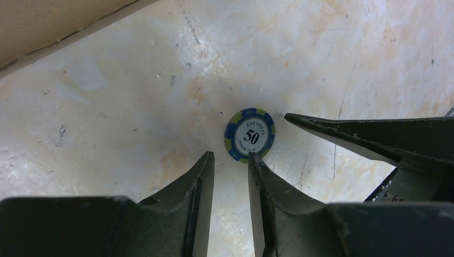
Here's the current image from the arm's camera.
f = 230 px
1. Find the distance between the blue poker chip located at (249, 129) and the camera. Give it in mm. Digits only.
161
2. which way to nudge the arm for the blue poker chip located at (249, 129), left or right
right
